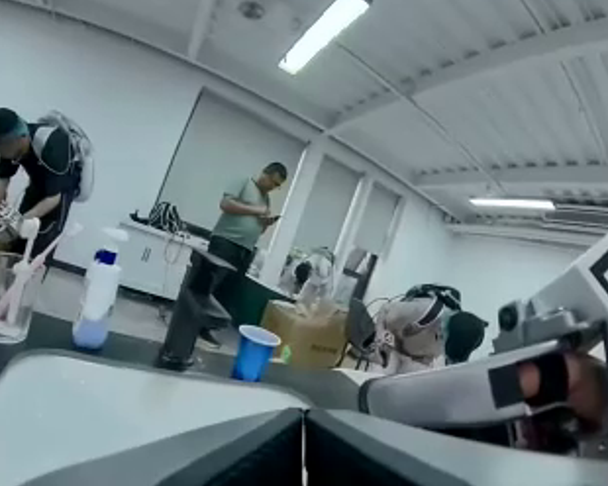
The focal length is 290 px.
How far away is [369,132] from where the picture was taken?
384.7 centimetres

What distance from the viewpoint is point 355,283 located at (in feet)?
15.98

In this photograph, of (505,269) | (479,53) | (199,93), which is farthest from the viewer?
(505,269)

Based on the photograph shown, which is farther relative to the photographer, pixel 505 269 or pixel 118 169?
pixel 505 269

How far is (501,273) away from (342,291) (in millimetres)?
2642

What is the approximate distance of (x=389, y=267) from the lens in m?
4.76

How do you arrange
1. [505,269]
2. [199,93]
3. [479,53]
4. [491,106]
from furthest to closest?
[505,269] > [199,93] > [491,106] > [479,53]

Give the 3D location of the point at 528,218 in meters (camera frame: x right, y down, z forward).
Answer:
(3.472, -0.429, 4.007)

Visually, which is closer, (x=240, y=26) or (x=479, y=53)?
(x=479, y=53)

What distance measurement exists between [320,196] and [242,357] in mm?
3900

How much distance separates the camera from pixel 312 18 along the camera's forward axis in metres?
2.15

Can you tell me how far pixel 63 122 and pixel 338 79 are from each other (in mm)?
2585

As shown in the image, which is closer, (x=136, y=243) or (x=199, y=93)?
(x=136, y=243)

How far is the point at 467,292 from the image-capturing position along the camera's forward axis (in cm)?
475.1

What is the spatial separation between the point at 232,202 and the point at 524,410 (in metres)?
2.33

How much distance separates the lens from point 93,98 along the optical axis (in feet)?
9.02

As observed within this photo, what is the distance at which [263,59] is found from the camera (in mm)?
3010

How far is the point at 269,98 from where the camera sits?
3.44m

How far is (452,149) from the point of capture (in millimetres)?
3455

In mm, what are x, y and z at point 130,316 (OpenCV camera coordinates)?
(-1556, 644, 2359)

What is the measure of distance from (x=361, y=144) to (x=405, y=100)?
5.044ft

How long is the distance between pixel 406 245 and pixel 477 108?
271.0 cm

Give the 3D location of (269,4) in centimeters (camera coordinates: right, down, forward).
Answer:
(-24.0, -179.8, 190.9)
